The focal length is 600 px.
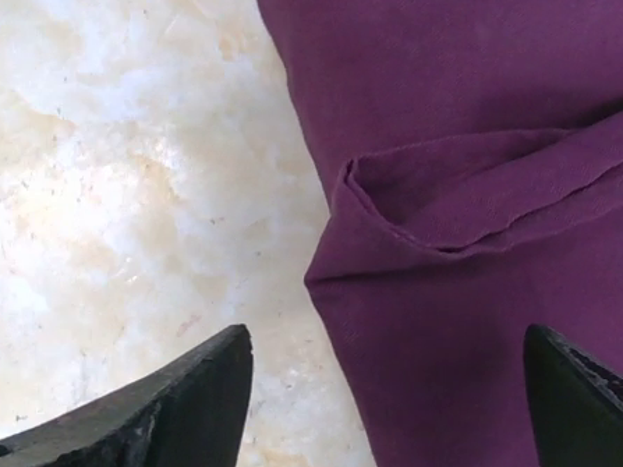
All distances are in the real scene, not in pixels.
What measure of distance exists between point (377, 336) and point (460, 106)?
5.7 centimetres

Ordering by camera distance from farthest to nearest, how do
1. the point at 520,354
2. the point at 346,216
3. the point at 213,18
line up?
the point at 213,18, the point at 520,354, the point at 346,216

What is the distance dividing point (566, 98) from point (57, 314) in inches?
6.60

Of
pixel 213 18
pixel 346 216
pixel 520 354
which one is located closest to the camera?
pixel 346 216

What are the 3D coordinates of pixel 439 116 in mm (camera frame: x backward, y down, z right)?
(-138, -27, 30)

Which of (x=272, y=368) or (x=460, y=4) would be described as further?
(x=272, y=368)

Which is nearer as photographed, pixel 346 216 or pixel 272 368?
pixel 346 216

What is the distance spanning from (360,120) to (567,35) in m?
0.053

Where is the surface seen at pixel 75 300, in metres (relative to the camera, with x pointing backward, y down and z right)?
(-0.206, 0.022, -0.075)

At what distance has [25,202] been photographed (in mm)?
201

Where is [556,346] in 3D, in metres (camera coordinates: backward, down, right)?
(-0.115, 0.023, 0.050)

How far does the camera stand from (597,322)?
0.183m

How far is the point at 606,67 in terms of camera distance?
13.8 centimetres

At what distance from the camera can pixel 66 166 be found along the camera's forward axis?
201 mm

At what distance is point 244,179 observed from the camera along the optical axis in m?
0.207

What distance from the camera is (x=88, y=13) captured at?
0.196 m

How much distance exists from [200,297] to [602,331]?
0.441 ft

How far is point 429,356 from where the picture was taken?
14.1 cm

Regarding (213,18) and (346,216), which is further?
(213,18)

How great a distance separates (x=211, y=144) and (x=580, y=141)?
0.117 m

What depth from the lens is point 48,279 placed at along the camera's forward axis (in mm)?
205

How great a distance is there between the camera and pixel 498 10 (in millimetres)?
135

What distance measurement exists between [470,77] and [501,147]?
18 mm
